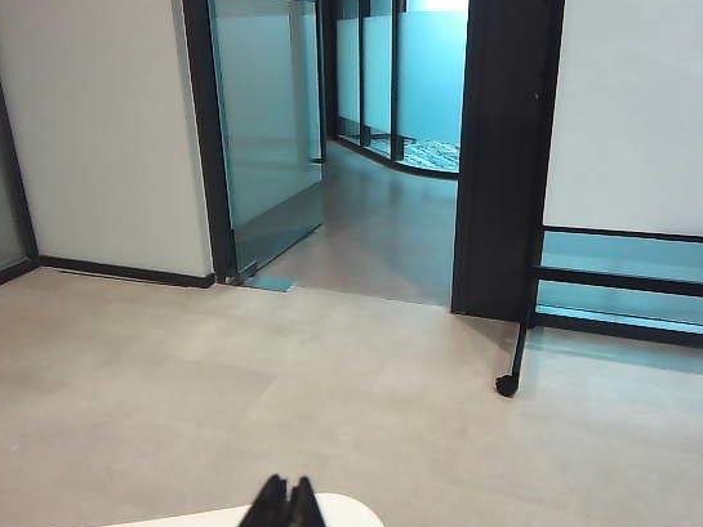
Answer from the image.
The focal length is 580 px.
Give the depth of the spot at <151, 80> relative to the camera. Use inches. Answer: approximately 89.8 in
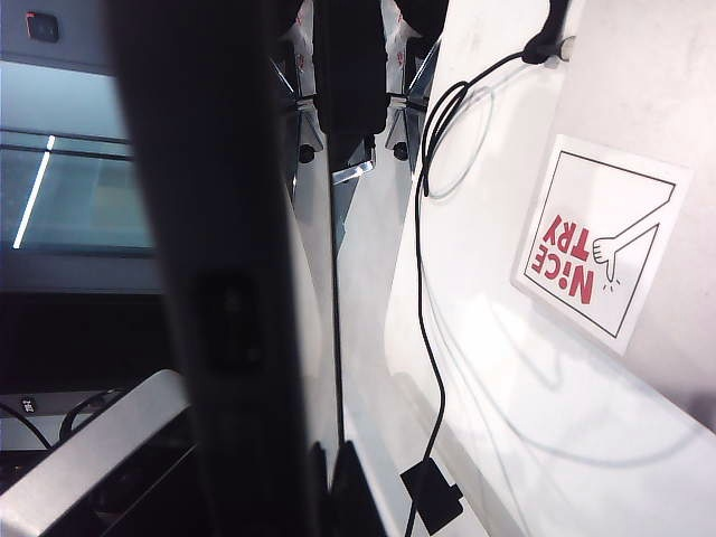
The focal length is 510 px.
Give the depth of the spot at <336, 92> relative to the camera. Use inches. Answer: approximately 56.0 in
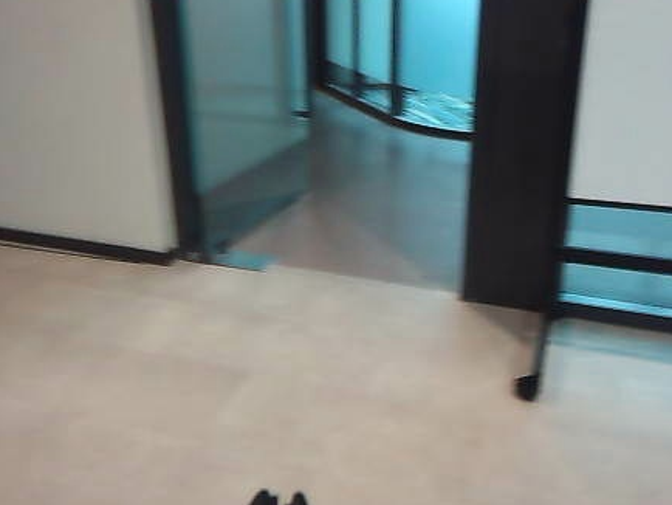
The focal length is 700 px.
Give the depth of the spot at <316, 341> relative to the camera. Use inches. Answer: approximately 80.1 in
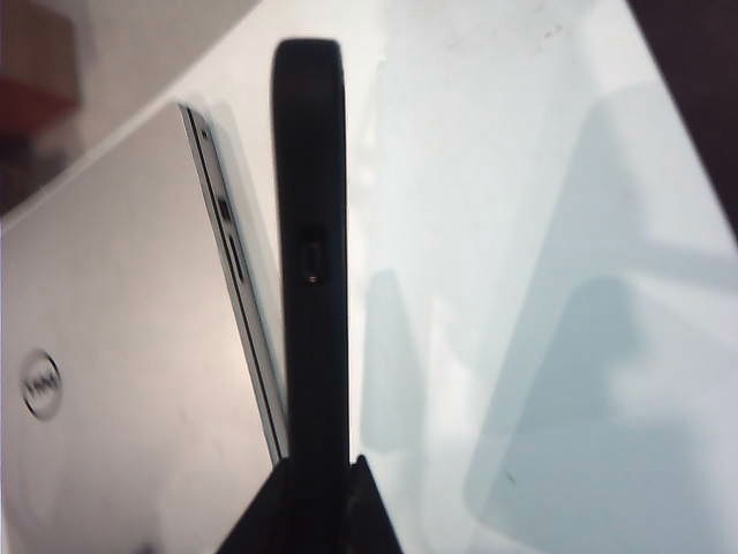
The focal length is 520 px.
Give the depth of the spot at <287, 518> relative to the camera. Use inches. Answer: approximately 3.3 in
